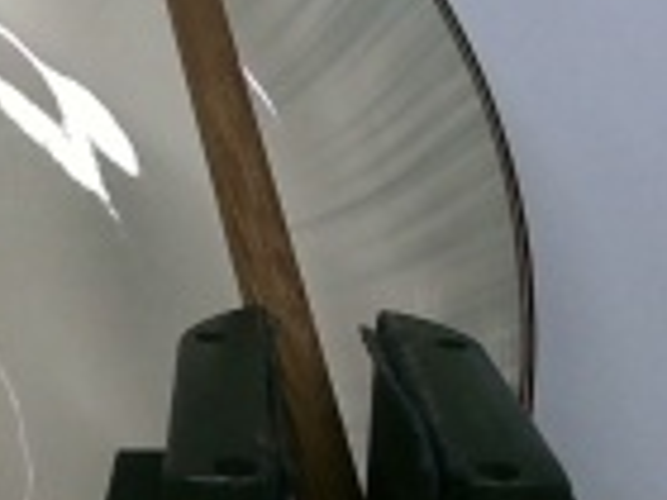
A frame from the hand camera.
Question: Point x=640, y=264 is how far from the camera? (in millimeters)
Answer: It's 164 millimeters away.

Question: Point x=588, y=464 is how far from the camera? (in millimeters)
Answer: It's 150 millimeters away.

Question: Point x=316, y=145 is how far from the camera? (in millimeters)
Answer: It's 141 millimeters away.

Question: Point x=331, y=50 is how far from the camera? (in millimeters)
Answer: It's 141 millimeters away.

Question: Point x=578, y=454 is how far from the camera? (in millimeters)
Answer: It's 151 millimeters away.

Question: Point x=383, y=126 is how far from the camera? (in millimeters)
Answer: It's 136 millimeters away.

